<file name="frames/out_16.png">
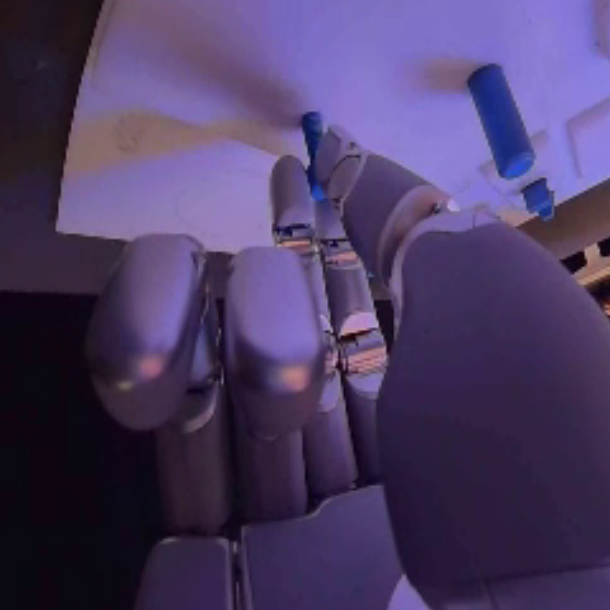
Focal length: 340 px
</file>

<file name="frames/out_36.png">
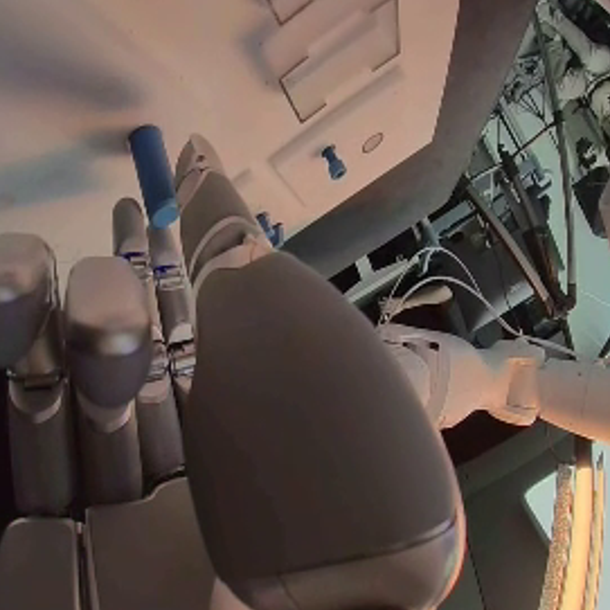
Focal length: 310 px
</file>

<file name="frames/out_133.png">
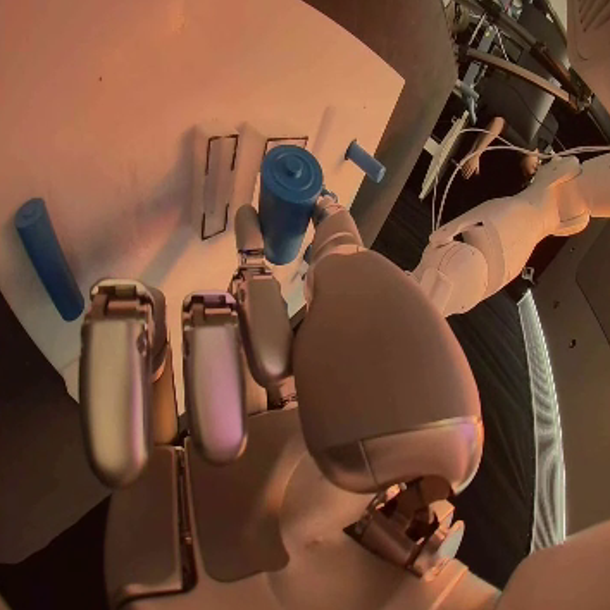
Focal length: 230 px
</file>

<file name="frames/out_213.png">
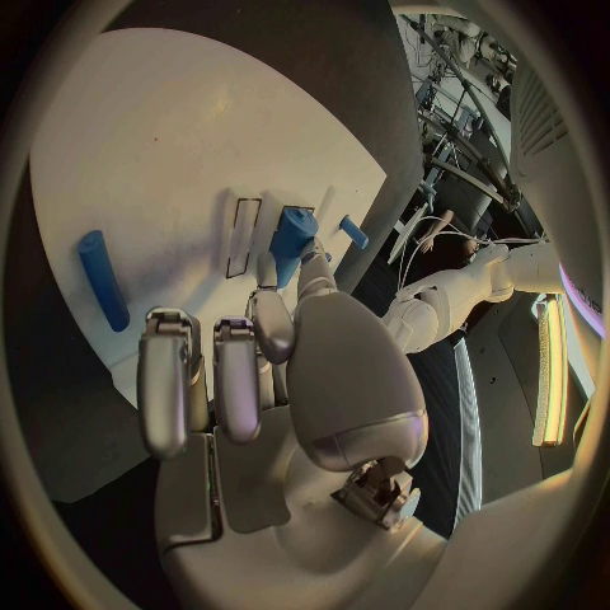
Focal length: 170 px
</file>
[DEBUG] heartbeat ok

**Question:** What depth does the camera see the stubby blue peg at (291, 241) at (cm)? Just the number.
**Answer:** 12.5

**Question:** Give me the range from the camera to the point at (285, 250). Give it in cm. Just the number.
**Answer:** 12.9

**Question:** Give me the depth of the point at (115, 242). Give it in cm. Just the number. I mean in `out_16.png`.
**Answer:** 20.8

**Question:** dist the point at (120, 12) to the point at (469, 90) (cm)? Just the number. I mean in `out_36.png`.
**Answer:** 33.1

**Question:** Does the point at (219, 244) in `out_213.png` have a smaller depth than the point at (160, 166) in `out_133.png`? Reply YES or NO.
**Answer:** NO

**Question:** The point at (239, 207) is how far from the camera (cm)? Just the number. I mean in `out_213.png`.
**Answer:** 9.6

